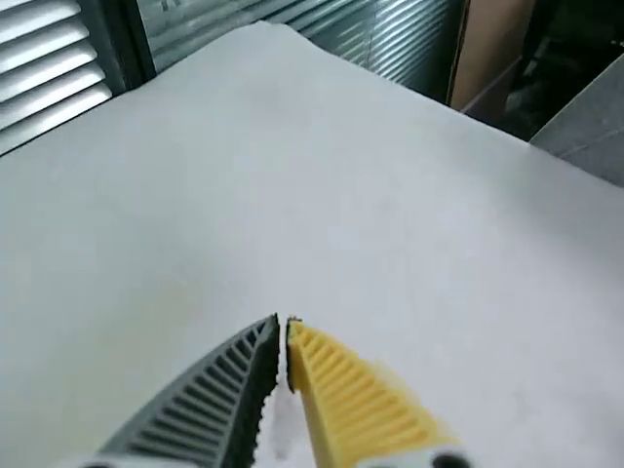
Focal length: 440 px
Distance from camera: which is greater, point 5,296 or point 597,153? Answer in a sentence.
Of the two, point 5,296 and point 597,153, the farther is point 597,153.
How far off is point 501,368 from whoever took this picture? Answer in a sentence.
The distance from the camera to point 501,368 is 285 millimetres.
What's the distance to point 127,20 from the camera position? Answer in a sentence.
From the look of it, point 127,20 is 426 millimetres from the camera.
Please tell me the depth of point 338,80 as seen from the camera. Answer in a sentence.
Point 338,80 lies at roughly 451 millimetres from the camera.
Estimate how far point 501,368 lies from point 597,153 in the physical scene. Answer in a sentence.
The estimated distance from point 501,368 to point 597,153 is 231 millimetres.
For my depth test, please say which of point 53,133 and point 415,253 is the farther object. Answer in a sentence.
Between point 53,133 and point 415,253, the greater distance from the camera belongs to point 53,133.
